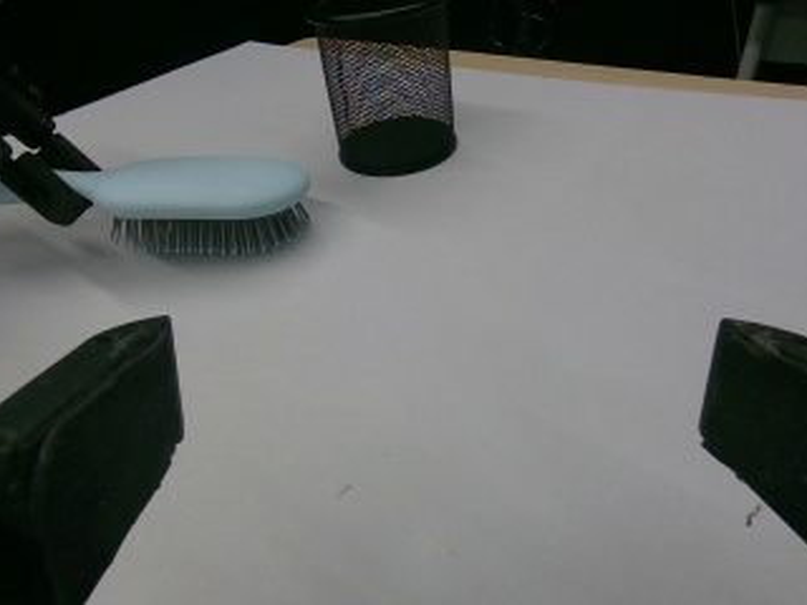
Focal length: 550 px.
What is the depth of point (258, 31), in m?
1.46
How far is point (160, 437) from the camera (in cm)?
7.9
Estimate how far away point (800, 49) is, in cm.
135.5
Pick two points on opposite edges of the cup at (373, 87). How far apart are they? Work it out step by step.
Actual size ≈ 7.4 cm
Opposite edges: (328, 90), (449, 82)
Size in the image = √((449 − 328)² + (90 − 82)²) = 121 px
